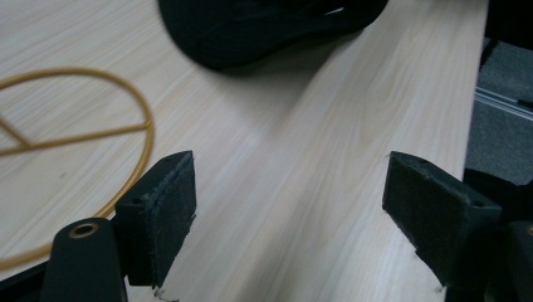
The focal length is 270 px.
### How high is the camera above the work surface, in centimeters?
Roughly 15.9 cm

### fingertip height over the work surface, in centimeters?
Roughly 6.3 cm

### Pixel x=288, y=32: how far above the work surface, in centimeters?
Roughly 2.4 cm

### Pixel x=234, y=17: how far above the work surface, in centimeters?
Roughly 1.7 cm

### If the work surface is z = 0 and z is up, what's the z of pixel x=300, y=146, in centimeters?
Roughly 0.0 cm

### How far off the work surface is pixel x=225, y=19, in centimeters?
Roughly 1.6 cm

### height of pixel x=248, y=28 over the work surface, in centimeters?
Roughly 1.7 cm

